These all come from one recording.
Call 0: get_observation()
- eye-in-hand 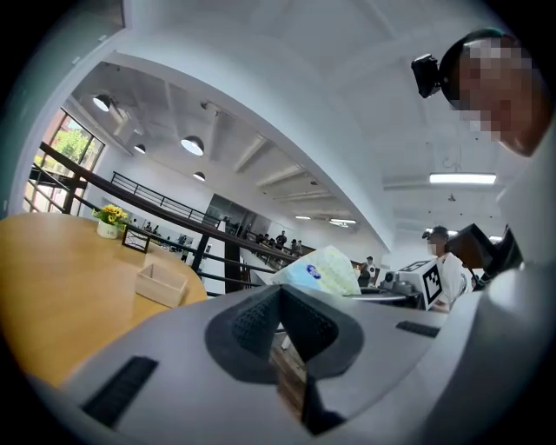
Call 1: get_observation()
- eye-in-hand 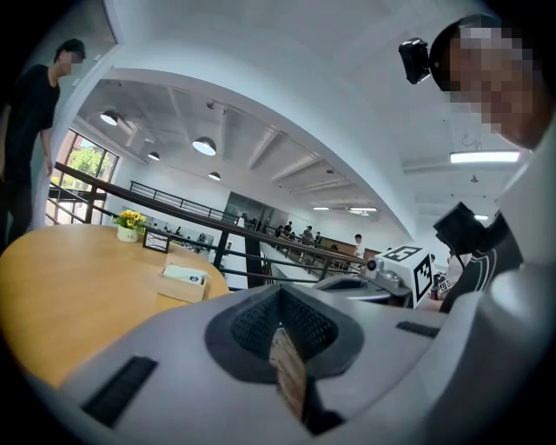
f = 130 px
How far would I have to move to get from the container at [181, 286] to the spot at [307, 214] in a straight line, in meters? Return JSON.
{"result_m": 6.36}

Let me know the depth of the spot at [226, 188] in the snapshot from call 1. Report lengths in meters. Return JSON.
{"result_m": 5.38}

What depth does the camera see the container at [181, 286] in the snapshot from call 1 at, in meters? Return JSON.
{"result_m": 0.32}

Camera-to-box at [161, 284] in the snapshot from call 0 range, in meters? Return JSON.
{"result_m": 0.29}

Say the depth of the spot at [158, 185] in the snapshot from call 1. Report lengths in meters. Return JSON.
{"result_m": 4.21}

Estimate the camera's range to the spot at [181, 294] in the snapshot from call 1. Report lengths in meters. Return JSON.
{"result_m": 0.31}

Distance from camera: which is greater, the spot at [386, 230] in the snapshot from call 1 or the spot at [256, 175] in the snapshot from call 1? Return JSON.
{"result": "spot at [256, 175] in the snapshot from call 1"}

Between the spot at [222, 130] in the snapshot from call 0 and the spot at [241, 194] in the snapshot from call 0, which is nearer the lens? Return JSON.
{"result": "spot at [222, 130] in the snapshot from call 0"}

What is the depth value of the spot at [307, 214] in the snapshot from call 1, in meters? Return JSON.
{"result_m": 6.41}

